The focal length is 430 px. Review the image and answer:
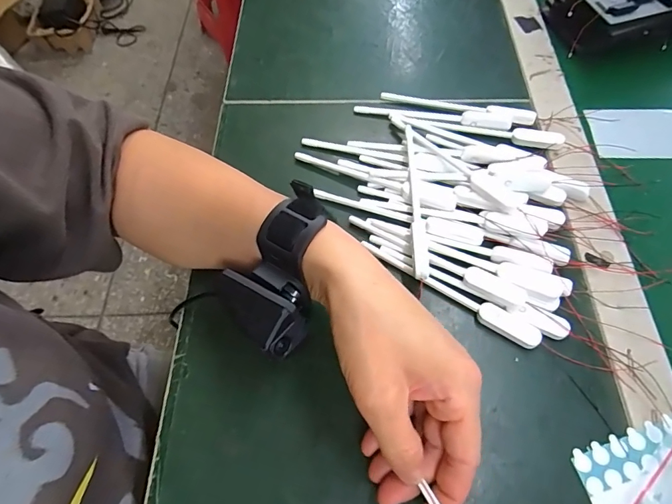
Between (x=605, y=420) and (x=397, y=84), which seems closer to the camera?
(x=605, y=420)

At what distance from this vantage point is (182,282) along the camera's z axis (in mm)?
1138

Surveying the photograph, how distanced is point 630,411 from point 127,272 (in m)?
1.152

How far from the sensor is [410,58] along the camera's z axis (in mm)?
434

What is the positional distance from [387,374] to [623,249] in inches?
9.54

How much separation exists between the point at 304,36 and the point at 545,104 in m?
0.262

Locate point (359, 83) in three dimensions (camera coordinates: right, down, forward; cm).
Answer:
(2.4, -16.7, 42.2)

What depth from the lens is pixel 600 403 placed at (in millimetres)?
269

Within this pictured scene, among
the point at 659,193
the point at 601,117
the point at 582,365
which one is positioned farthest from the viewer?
the point at 601,117

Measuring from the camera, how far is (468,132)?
38.1 cm

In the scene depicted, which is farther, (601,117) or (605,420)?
(601,117)

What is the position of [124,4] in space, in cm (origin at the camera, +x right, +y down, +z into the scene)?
(-78.2, -92.1, 165.8)

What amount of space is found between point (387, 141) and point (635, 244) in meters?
0.221

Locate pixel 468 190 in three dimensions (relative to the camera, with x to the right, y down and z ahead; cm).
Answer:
(10.6, -4.9, 33.3)

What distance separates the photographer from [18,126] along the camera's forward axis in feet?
0.838

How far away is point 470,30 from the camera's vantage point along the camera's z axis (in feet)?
1.514

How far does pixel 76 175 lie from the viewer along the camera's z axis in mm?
287

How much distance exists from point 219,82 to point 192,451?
1.446 m

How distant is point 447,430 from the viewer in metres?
0.217

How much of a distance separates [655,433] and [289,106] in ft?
1.277

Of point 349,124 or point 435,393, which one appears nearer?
point 435,393

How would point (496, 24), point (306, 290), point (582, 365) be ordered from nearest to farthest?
point (306, 290)
point (582, 365)
point (496, 24)

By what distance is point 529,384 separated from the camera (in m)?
0.279
